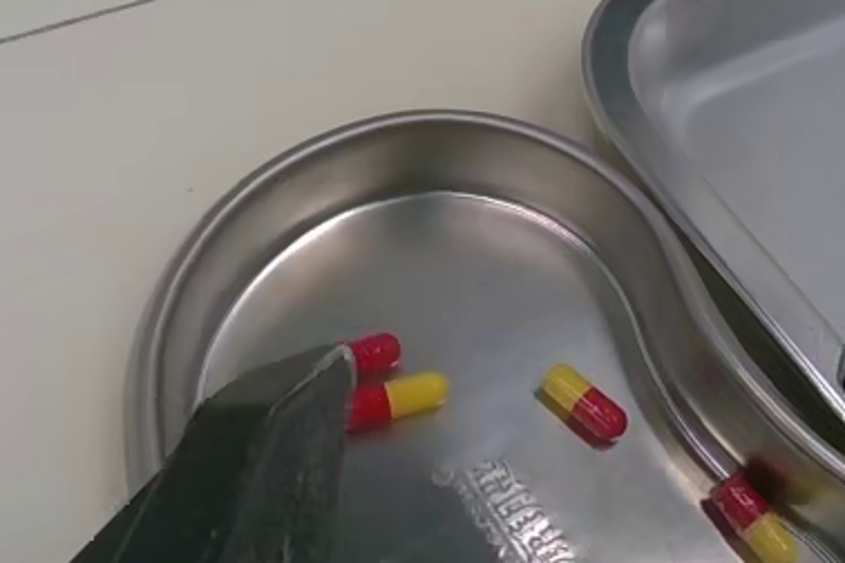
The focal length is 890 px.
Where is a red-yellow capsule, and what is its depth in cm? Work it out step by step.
Location: (571, 389)
Edge pixels: (547, 375), (619, 434)
Apparent size = √((619 − 547)² + (434 − 375)²) = 93 px
Physical size ≈ 1.9 cm
Distance from the camera = focal length × physical size / apparent size = 890 × 1.9 / 93 = 18.2 cm
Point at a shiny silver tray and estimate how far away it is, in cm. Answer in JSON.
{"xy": [475, 235], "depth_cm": 19.8}
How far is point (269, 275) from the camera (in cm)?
18.1
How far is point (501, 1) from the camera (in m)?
0.25
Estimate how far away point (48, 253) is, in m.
0.19
